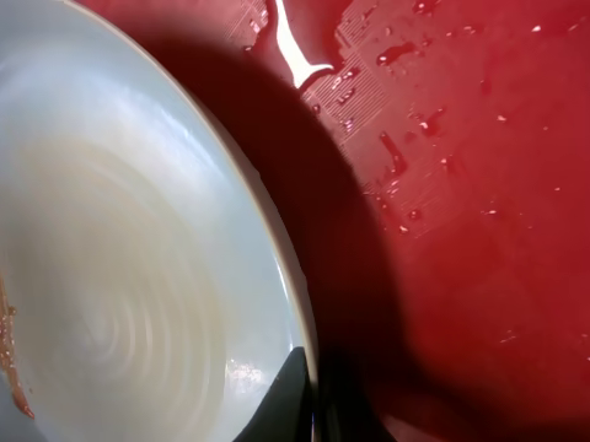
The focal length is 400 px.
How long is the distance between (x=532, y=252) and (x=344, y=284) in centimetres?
3.9

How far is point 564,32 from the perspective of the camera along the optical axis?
5.9 centimetres

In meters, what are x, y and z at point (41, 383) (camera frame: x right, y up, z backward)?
(-0.092, -0.059, -0.149)

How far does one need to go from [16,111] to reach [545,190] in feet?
0.47

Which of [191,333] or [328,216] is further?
[191,333]

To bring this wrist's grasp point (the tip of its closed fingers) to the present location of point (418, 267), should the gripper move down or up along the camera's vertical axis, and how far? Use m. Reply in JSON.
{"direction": "up", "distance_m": 0.025}

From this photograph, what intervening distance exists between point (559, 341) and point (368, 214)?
42 mm

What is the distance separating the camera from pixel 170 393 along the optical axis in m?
0.12

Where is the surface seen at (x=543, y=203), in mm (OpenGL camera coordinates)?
(43, 3, -66)

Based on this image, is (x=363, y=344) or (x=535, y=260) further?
(x=363, y=344)

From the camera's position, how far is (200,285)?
0.11m

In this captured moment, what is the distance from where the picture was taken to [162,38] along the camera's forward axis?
10.3 cm

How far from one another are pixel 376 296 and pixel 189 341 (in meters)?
0.06

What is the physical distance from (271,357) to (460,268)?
0.05 m

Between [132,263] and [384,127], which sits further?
[132,263]

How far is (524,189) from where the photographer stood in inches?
2.63

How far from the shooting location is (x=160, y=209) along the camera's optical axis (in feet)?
0.36

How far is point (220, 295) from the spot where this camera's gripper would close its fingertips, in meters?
0.03

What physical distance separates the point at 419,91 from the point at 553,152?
2.5cm

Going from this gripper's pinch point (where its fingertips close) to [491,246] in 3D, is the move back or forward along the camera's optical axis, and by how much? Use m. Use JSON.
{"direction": "back", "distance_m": 0.023}

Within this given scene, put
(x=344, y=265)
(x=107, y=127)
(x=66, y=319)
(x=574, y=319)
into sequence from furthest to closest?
(x=66, y=319) → (x=107, y=127) → (x=344, y=265) → (x=574, y=319)

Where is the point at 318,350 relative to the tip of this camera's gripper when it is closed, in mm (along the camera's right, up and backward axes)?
(1, 4, 0)

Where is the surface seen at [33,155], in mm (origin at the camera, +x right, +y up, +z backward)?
(-81, 20, -127)

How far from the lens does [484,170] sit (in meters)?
0.07

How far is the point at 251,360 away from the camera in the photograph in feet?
0.34

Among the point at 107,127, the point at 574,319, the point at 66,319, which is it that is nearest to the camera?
the point at 574,319

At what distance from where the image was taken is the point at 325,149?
0.09m
